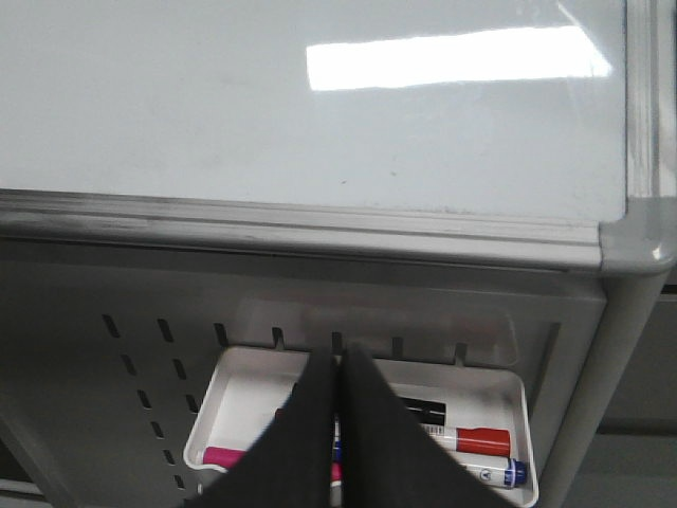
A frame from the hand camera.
Estimate the distance between the camera and the white tray at pixel (517, 402).
1) 32.6 cm
2) 56.7 cm
Answer: 1
Check whether the whiteboard at pixel (211, 115) sits less than 8 cm away from the jaw tips.
1) Yes
2) No
Answer: 2
In which lateral direction, left or right, does the white tray at pixel (517, 402) sit relative to the gripper?
1) left
2) right
Answer: 2
vertical distance from gripper axis to the white tray at pixel (517, 402) (gripper frame)?
1) down by 13.7 cm
2) up by 13.7 cm
Answer: 1
